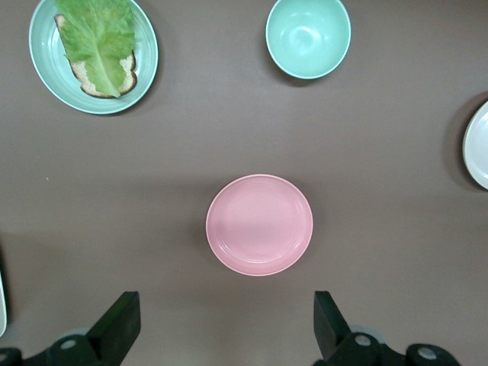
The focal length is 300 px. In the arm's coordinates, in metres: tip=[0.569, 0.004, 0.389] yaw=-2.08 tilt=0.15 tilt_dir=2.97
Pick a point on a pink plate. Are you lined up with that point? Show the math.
Pink plate: at (259, 225)
Where the gripper would land: (230, 172)
Offset right in the picture ~ 0.053 m
Offset up in the picture ~ -0.103 m
Picture right, in the arm's axes = (cos(yaw), sin(yaw)) = (cos(-2.08), sin(-2.08)) = (-0.487, -0.873)
Picture up, in the arm's axes = (-sin(yaw), cos(yaw)) = (0.873, -0.487)
Move = offset right * picture right + offset up * picture up = 0.053 * (-0.487, -0.873) + (-0.103) * (0.873, -0.487) = (-0.116, 0.004) m
Target = tip + move = (0.569, 0.004) + (-0.116, 0.004) = (0.453, 0.008) m
Distance to move = sqrt((-0.116)**2 + 0.004**2) = 0.116 m
Lined up (within 0.02 m)? 0.116 >= 0.02, so no
